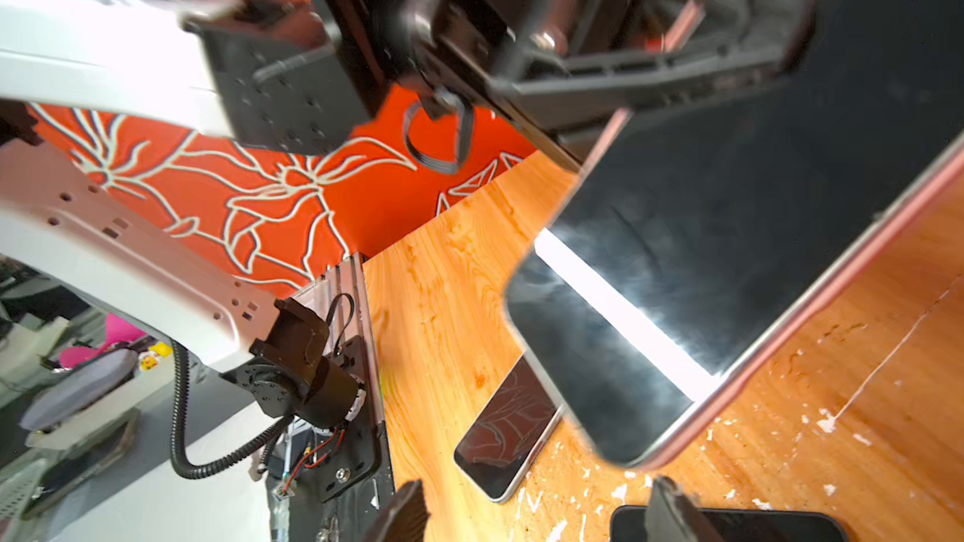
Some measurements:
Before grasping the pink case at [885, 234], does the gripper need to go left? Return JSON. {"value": false}
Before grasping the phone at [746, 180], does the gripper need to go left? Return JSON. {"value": false}
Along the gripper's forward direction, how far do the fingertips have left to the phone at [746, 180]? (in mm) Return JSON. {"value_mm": 37}
